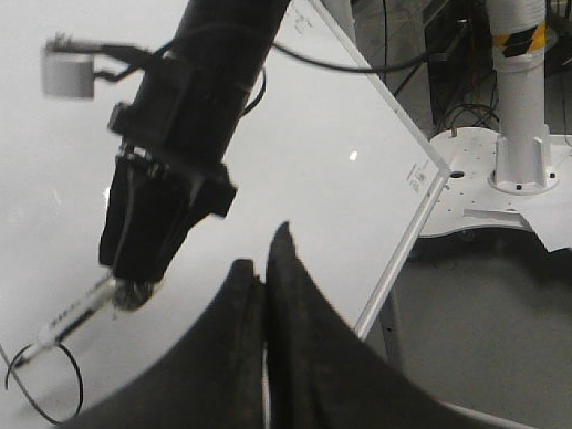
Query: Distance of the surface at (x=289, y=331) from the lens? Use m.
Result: 0.095 m.
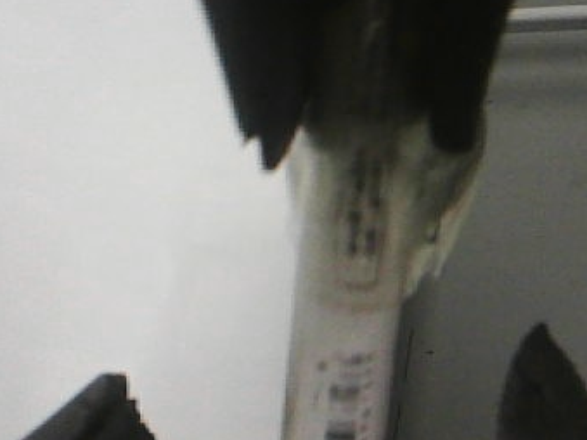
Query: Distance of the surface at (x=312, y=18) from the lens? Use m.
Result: 0.093 m.
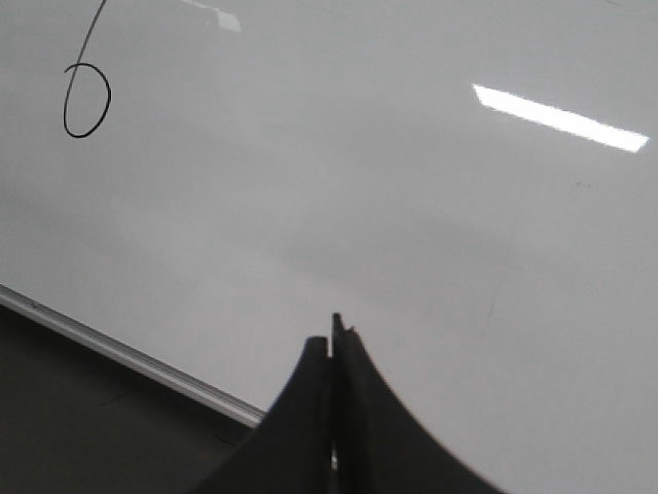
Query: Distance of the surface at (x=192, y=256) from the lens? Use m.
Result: 0.396 m.
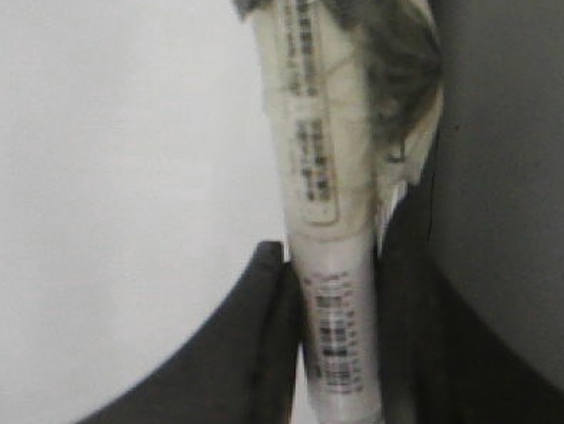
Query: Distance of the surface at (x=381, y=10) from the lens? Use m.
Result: 0.102 m.
